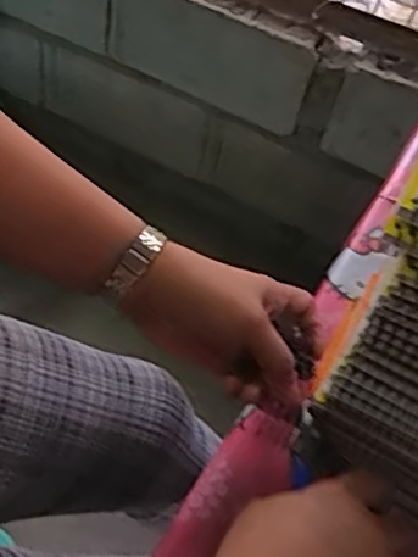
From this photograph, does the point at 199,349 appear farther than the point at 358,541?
Yes

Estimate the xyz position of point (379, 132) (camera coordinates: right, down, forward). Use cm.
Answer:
(28.4, -24.8, 116.0)

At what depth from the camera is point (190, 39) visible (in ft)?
3.903

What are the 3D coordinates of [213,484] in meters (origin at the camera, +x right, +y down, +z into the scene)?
(0.001, 0.135, 0.493)

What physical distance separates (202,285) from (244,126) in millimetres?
908

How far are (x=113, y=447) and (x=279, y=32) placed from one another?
0.754 metres

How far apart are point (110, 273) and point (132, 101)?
98.6 centimetres

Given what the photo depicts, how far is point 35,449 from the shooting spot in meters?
0.600

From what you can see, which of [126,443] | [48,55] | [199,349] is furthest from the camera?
[48,55]

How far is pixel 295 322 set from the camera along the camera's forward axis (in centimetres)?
49.6

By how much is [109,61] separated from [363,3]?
0.517 m

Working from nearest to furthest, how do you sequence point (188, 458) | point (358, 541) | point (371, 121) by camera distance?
point (358, 541), point (188, 458), point (371, 121)

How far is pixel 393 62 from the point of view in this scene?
1.106 meters

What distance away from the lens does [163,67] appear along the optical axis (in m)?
1.259

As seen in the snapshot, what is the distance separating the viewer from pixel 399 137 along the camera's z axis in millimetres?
1150

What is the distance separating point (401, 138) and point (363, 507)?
873mm

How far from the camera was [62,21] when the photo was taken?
1.289m

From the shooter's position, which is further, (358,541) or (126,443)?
(126,443)

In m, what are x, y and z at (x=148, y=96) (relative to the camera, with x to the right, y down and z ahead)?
(-0.121, -0.362, 1.331)

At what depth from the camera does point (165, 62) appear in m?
1.252

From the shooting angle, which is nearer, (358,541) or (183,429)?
(358,541)

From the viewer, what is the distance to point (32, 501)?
626 millimetres

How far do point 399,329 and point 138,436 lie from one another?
388mm
